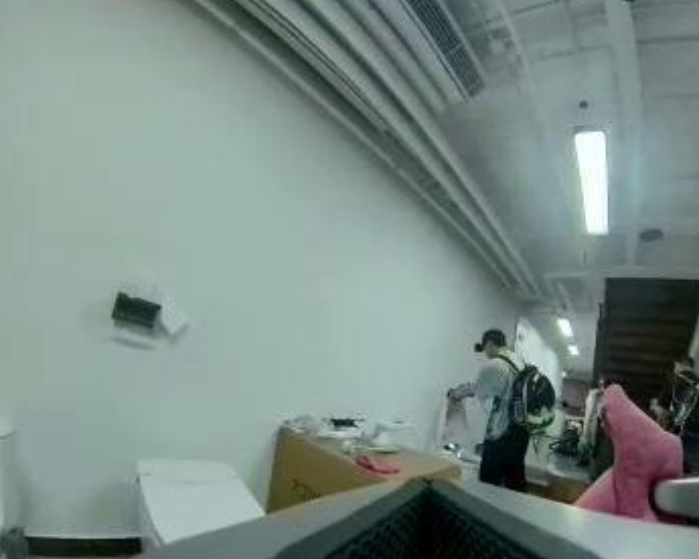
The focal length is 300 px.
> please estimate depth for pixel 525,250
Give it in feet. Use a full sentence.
The range from the camera to pixel 525,250 is 10.2 feet.
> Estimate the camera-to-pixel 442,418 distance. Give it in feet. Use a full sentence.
The distance from the camera to pixel 442,418 is 8.3 feet.
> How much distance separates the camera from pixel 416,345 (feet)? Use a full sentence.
Relative to the camera, pixel 416,345 sits at a depth of 7.8 feet.
